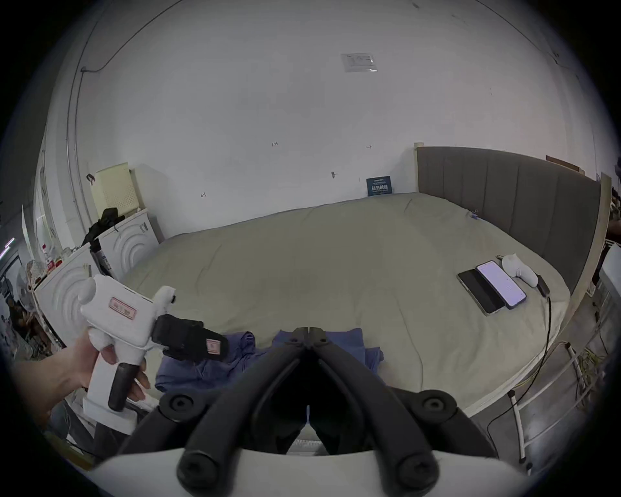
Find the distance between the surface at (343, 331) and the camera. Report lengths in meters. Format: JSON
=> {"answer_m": 0.327}
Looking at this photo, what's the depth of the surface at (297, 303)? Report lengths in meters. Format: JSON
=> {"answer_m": 0.420}
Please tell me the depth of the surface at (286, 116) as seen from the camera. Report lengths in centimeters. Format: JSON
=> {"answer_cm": 98.3}
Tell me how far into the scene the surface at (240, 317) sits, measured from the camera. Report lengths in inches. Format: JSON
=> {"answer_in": 15.8}
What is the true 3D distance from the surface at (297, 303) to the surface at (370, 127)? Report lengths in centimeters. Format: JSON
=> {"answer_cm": 117.4}
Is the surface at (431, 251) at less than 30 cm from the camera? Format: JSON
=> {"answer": false}
